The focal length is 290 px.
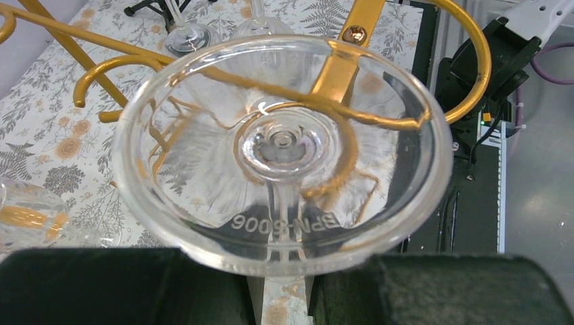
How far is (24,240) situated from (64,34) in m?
0.214

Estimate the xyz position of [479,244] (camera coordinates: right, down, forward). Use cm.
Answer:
(26.5, 10.9, 39.9)

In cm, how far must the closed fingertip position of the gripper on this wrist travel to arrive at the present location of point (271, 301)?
9.6

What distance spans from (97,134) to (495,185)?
25.42 inches

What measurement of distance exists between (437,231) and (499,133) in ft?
0.680

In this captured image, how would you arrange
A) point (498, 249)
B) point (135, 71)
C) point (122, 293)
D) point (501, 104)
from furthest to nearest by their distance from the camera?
point (135, 71) > point (501, 104) > point (498, 249) > point (122, 293)

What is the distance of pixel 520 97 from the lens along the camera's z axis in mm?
494

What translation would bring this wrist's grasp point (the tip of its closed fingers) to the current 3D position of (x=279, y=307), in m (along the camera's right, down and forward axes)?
(0.000, 0.020, -0.069)

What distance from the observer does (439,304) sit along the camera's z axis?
0.030 meters

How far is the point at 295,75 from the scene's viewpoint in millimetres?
107

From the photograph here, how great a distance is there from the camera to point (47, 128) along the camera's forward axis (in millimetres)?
499

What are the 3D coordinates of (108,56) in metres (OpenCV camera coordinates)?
(-0.352, -0.214, 0.564)

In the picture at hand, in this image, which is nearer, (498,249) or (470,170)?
(498,249)

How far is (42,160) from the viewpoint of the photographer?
47.4 centimetres

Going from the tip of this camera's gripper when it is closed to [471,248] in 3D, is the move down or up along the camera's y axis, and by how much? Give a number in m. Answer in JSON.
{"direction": "down", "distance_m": 0.096}

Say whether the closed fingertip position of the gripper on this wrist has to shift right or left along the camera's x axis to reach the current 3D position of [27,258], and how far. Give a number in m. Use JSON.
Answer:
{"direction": "left", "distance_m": 0.029}

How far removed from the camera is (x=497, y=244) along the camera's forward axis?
398 millimetres

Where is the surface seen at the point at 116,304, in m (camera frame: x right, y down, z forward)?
(-0.018, 0.015, 0.030)

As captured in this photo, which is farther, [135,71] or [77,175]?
[135,71]

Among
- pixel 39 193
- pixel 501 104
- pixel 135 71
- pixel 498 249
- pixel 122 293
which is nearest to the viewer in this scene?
pixel 122 293

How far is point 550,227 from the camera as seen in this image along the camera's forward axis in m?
0.409

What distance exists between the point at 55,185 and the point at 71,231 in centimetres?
8.6

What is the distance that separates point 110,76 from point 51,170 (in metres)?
0.199

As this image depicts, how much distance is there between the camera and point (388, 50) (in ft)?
1.813

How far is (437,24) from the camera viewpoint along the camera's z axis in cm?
58.1

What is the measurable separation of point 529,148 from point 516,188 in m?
0.081

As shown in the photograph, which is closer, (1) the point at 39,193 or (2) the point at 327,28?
(1) the point at 39,193
